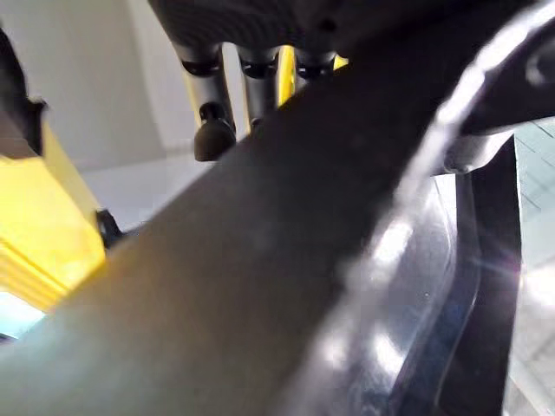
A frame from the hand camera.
camera range to the spot at pixel (276, 377) (centimetres): 3.3
the spot at pixel (490, 133) / the spot at pixel (276, 377) distance (centimetres): 8.1
the spot at pixel (259, 23) rearward offset from the spot at pixel (169, 356) (centimetres): 3.6
which farther the spot at pixel (470, 39) vs the spot at pixel (490, 133): spot at pixel (490, 133)
the spot at pixel (253, 113) depth (centimetres): 13.8
the spot at pixel (225, 24) z distance from camera (centimetres): 7.7
distance the spot at pixel (169, 356) to the spot at pixel (253, 113) (centimetres): 12.7
